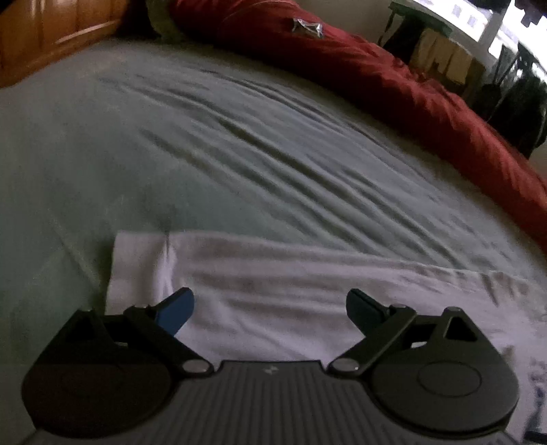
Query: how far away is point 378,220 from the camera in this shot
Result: 10.1 in
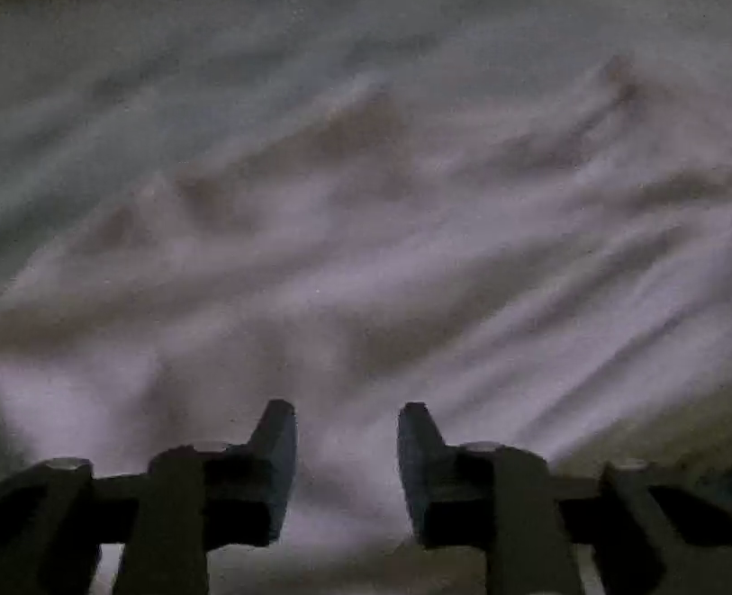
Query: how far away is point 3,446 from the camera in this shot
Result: 7.1 in
